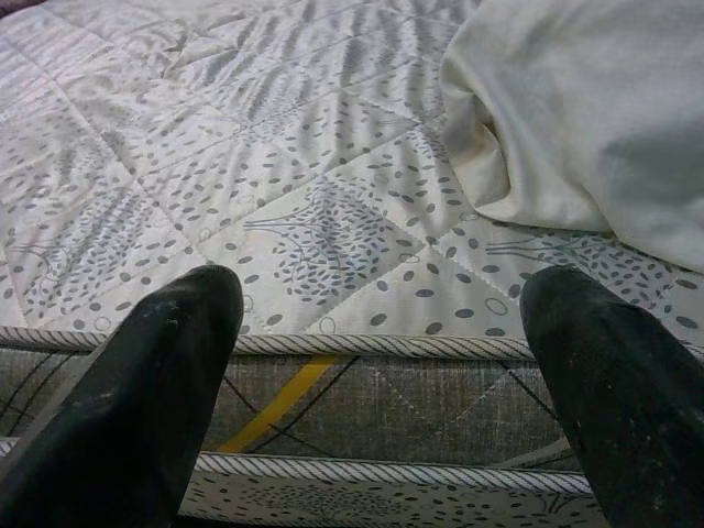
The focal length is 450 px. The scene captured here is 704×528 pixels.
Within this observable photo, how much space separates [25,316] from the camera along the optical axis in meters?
0.242

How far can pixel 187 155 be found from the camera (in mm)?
343

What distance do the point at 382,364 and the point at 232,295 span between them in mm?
121

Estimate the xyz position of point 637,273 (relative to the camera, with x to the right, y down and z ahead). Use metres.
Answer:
(0.137, 0.005, 0.217)

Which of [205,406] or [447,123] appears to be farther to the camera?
[447,123]

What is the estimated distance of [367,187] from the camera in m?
0.289

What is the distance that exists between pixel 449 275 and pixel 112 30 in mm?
641

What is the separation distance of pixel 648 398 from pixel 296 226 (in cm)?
22.7

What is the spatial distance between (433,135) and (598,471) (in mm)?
285

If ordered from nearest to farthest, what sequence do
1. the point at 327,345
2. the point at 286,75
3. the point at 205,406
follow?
the point at 205,406, the point at 327,345, the point at 286,75

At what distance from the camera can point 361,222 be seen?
0.869 feet

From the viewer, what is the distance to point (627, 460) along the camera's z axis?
0.063 m

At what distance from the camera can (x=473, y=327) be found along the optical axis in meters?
0.207

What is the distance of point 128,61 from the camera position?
0.522 meters

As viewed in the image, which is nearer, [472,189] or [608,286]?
[608,286]

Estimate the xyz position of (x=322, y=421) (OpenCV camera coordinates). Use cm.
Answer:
(-1.6, 7.6, 21.5)

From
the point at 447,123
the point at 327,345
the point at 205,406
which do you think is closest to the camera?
the point at 205,406

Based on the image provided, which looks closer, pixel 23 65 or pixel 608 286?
pixel 608 286

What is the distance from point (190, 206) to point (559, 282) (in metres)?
0.260

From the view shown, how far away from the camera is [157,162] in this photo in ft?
1.121

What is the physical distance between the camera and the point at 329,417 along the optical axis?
0.701ft

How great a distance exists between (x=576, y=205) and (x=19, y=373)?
302mm

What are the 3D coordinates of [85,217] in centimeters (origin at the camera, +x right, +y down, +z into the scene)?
(-18.4, -3.1, 30.1)
